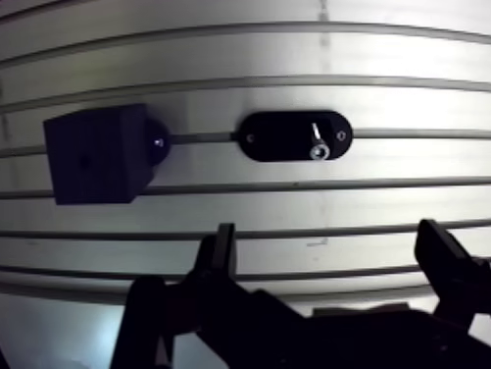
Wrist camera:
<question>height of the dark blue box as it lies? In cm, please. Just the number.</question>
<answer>7.1</answer>
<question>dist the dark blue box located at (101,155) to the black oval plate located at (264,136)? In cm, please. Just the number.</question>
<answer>14.2</answer>
